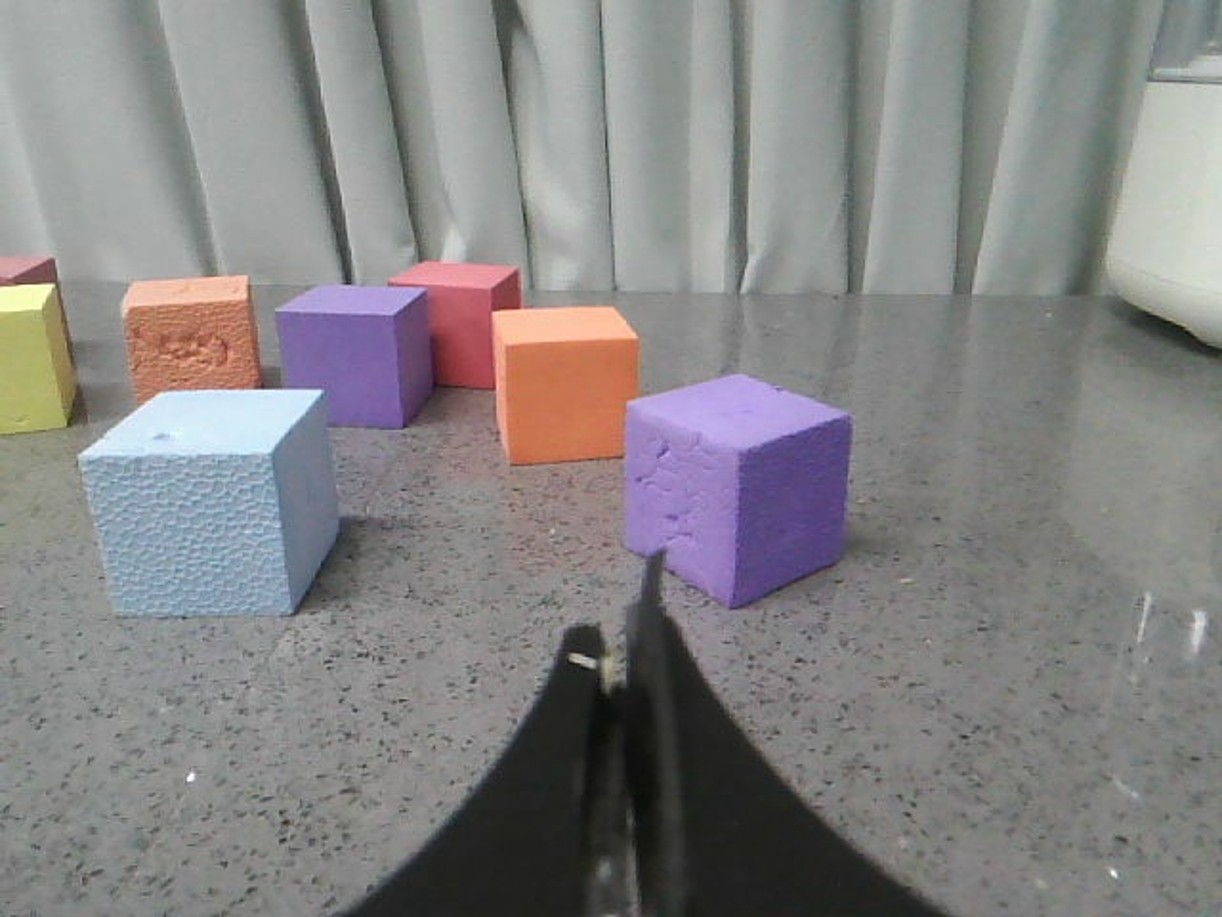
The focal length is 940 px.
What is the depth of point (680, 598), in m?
0.326
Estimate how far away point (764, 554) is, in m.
0.321
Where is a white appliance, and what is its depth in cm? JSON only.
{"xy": [1175, 191], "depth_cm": 59.1}
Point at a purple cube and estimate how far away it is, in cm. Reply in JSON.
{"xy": [739, 484], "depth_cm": 30.2}
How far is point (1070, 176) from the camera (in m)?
0.729
